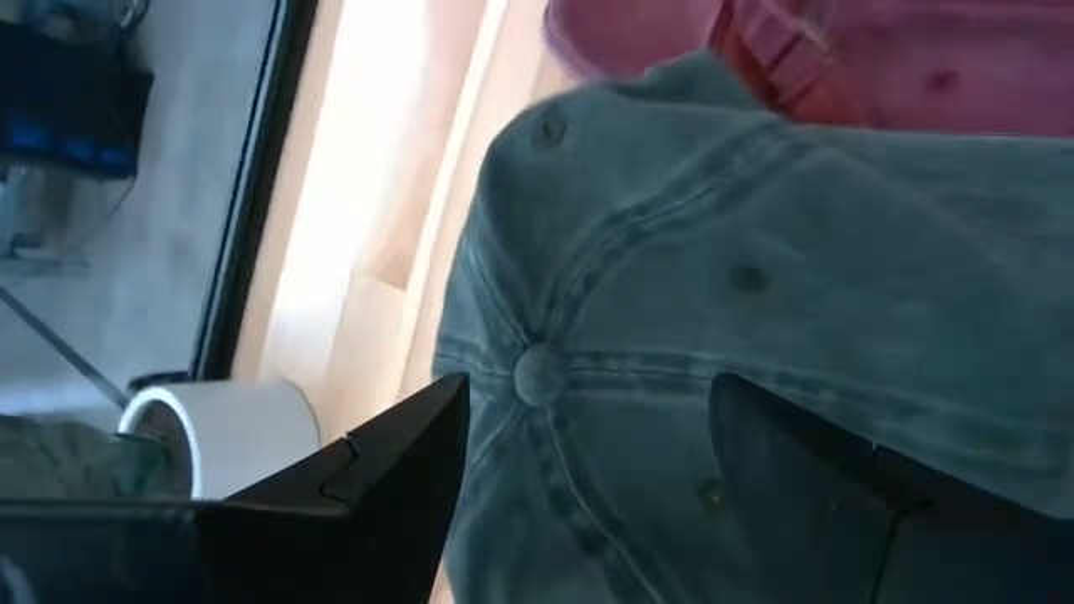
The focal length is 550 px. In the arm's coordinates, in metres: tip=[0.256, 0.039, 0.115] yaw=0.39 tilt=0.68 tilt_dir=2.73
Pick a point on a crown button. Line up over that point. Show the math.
Crown button: at (537, 373)
Spot straight below the gripper: (662, 394)
Gap right in the picture ≈ -0.024 m
Gap up in the picture ≈ 0.005 m
Picture right, in the arm's axes = (cos(yaw), sin(yaw)) = (cos(0.39), sin(0.39)) = (0.925, 0.380)
Picture up, in the arm's axes = (-sin(yaw), cos(yaw)) = (-0.380, 0.925)
Move = gap right × picture right + gap up × picture up = -0.024 × (0.925, 0.380) + 0.005 × (-0.380, 0.925) = (-0.024, -0.004) m
Goal = tip + move = (0.256, 0.039) + (-0.024, -0.004) = (0.232, 0.035) m
Length of the move = √((-0.024)² + (-0.004)²) = 0.024 m
Lined up to begin with (within 0.02 m)? 0.024 ≥ 0.02, so no
